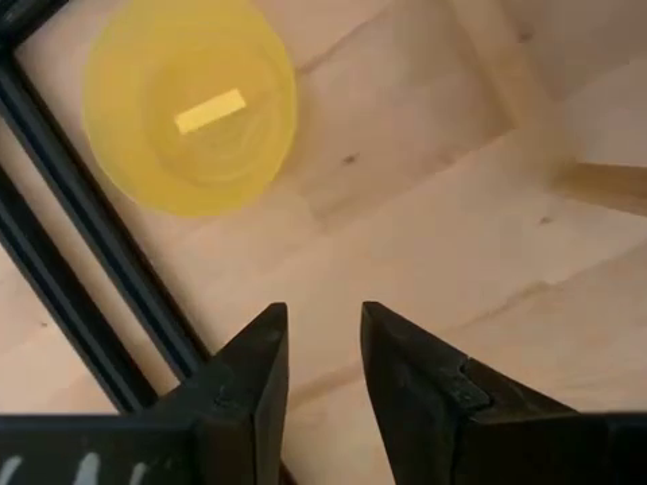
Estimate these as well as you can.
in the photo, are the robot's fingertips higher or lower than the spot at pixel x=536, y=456 higher
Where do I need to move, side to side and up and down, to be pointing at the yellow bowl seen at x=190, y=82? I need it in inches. left 2.7 in and up 2.3 in
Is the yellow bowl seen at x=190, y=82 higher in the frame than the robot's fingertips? yes
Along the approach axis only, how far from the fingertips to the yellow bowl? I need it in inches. roughly 7.1 in
